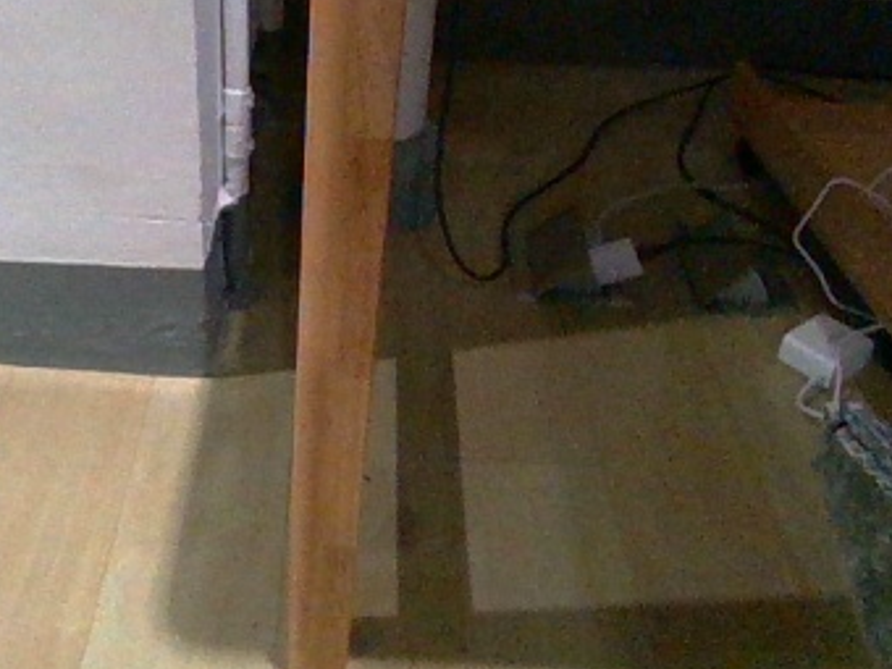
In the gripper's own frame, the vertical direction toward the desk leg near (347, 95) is down.
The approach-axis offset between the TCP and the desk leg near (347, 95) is 31.4 cm.
